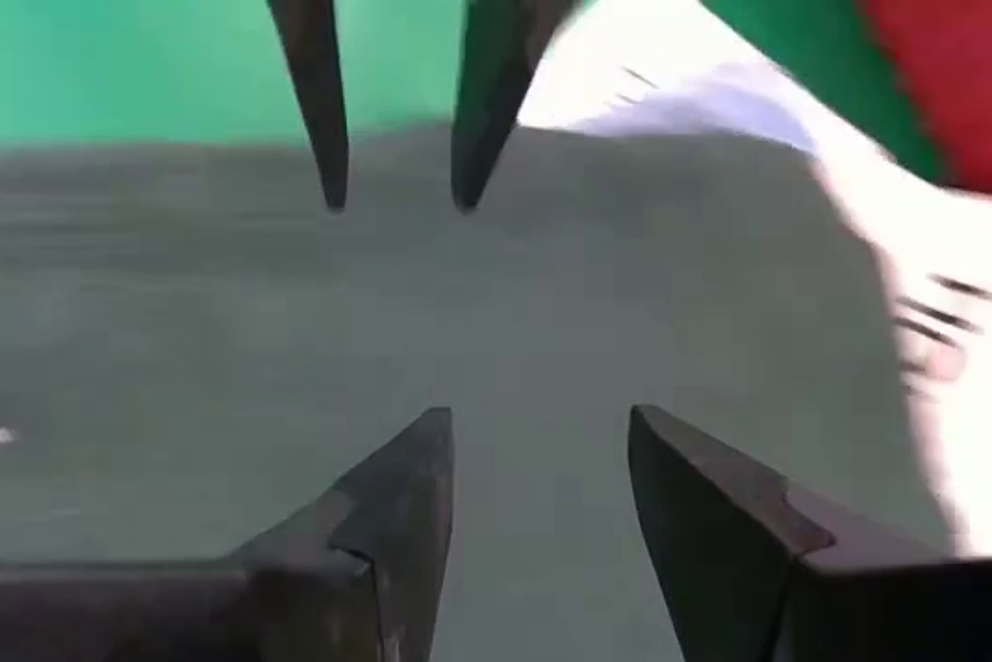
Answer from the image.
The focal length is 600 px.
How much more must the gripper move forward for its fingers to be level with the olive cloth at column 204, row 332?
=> The olive cloth at column 204, row 332 is 0.144 meters ahead.
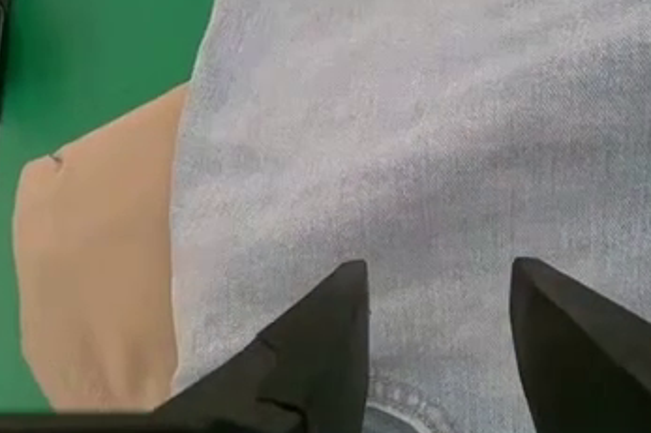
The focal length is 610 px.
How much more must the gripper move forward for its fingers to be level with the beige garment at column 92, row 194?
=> The beige garment at column 92, row 194 is 0.162 meters ahead.
